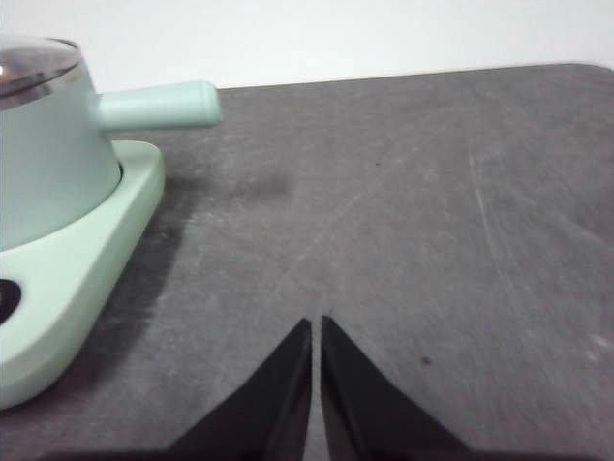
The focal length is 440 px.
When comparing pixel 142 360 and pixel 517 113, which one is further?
pixel 517 113

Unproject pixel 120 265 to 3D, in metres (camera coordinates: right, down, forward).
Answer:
(-0.122, 0.023, 0.289)

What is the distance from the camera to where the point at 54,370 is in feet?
0.737

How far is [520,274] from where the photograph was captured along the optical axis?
0.984 ft

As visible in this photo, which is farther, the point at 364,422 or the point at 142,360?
the point at 142,360

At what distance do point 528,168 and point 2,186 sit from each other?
0.421 metres

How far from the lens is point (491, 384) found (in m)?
0.233

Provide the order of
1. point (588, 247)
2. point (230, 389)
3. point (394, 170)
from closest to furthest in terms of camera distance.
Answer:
point (230, 389)
point (588, 247)
point (394, 170)

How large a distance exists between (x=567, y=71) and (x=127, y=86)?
2.196ft

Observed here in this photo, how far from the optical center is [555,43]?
25.65 inches

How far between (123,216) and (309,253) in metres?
0.134

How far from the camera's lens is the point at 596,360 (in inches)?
9.44

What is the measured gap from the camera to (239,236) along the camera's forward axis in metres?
0.359

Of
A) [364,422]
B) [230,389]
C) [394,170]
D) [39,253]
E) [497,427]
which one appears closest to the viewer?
[364,422]

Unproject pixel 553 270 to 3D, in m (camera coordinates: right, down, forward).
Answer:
(0.170, 0.028, 0.300)

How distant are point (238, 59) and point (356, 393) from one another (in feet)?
2.180

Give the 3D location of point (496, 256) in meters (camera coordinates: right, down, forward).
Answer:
(0.138, 0.019, 0.317)

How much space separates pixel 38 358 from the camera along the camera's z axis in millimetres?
213

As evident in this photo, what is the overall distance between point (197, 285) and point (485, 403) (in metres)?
0.199

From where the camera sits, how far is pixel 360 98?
23.99 inches

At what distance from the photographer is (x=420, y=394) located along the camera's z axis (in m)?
0.231

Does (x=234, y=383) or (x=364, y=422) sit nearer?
(x=364, y=422)

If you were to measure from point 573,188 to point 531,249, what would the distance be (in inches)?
4.25
